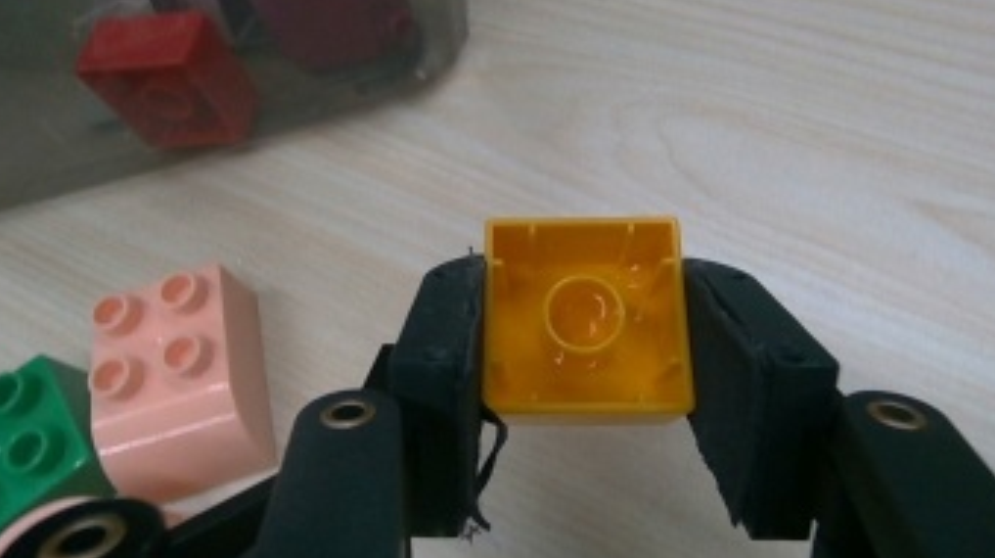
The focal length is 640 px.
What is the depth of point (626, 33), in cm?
19.9
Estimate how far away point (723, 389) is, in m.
0.08
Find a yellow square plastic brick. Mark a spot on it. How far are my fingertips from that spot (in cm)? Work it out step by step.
Where the fingertips would meet: at (577, 304), depth ≈ 11.2 cm
Yellow square plastic brick: at (585, 318), depth ≈ 10.4 cm
Forward = object depth - fingertip depth = 10.4 - 11.2 = -0.8 cm
Right of the fingertips ≈ 0.1 cm
Down from the fingertips ≈ 0.2 cm
Total distance = √(forward² + right² + down²) = √((-0.8)² + 0.1² + 0.2²) = 0.8 cm
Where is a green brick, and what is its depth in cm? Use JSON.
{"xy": [4, 456], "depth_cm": 13.2}
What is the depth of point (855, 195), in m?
0.17
